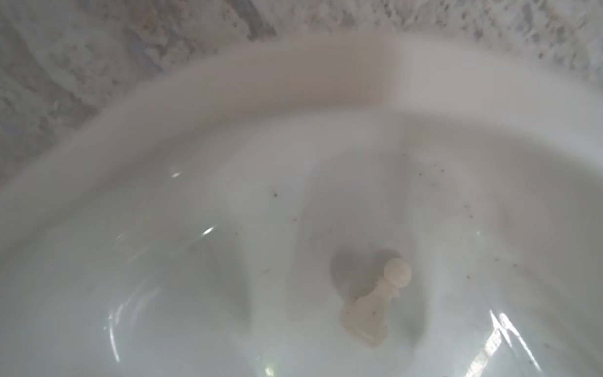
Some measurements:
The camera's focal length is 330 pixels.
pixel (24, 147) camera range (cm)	11.9
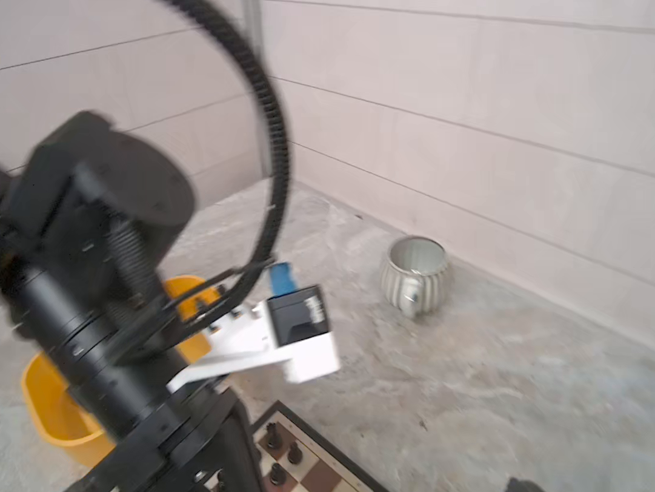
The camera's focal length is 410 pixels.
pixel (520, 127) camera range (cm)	58.4
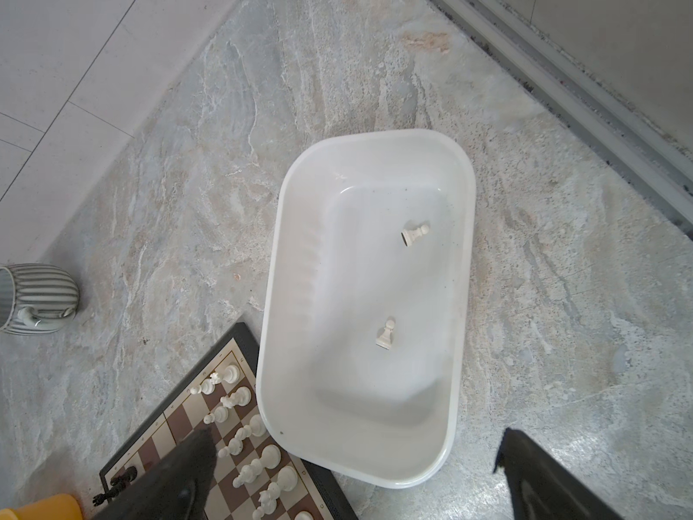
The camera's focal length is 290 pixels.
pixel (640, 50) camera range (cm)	23.5
